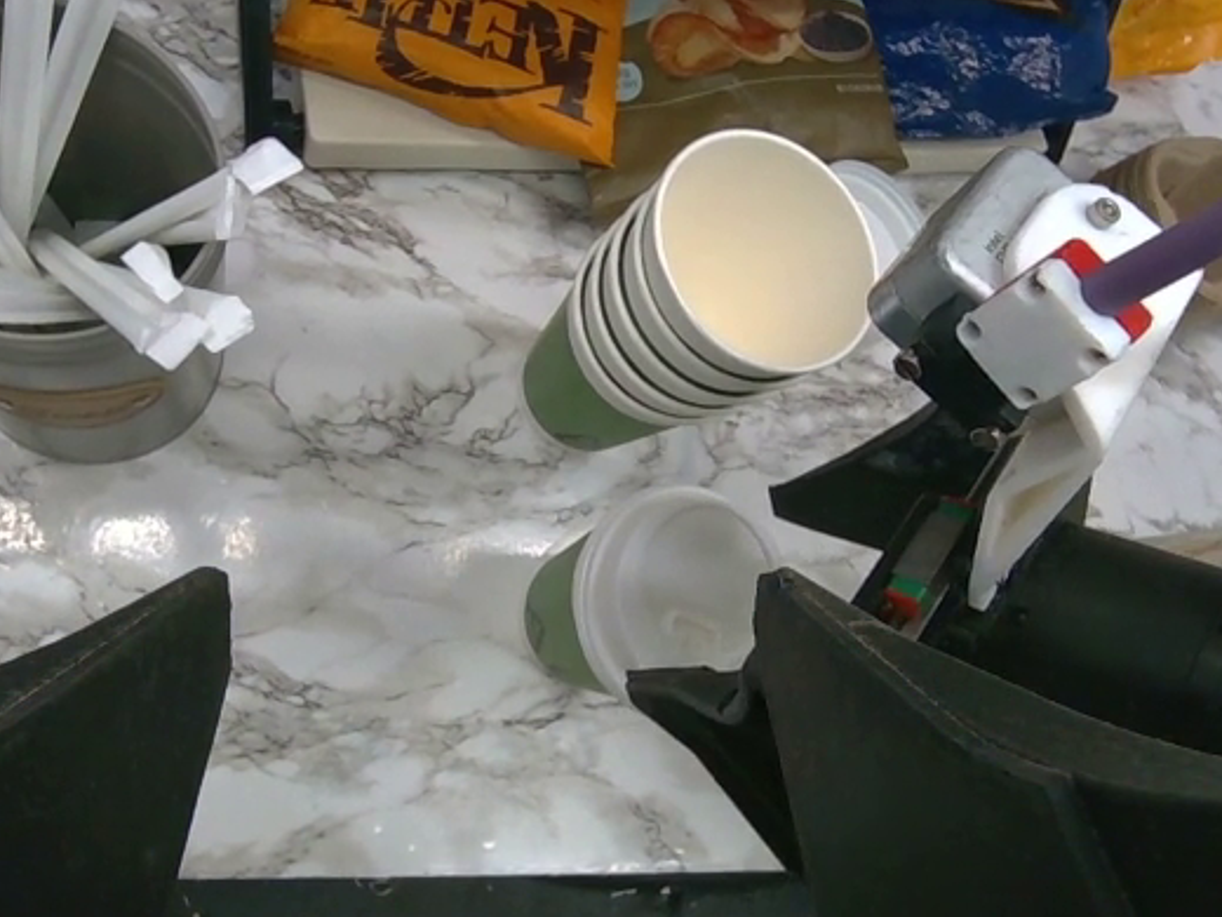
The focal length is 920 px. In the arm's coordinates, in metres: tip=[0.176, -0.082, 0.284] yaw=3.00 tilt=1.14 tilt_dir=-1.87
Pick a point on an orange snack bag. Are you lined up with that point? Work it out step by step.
Orange snack bag: pixel (471, 8)
Going straight down, the gripper lands at: (313, 660)
Offset right in the image ≈ 0.048 m
Offset up in the image ≈ 0.290 m
Image right, in the arm's axes = (cos(yaw), sin(yaw)) = (cos(3.00), sin(3.00)) = (-0.990, 0.141)
Image up, in the arm's axes = (-sin(yaw), cos(yaw)) = (-0.141, -0.990)
Move = offset right × image right + offset up × image up = 0.048 × (-0.990, 0.141) + 0.290 × (-0.141, -0.990) = (-0.088, -0.280) m
New position = tip + move = (0.176, -0.082) + (-0.088, -0.280) = (0.088, -0.362) m
Length of the move = √((-0.088)² + (-0.280)²) = 0.294 m
Lined up (within 0.02 m)? 0.294 ≥ 0.02, so no
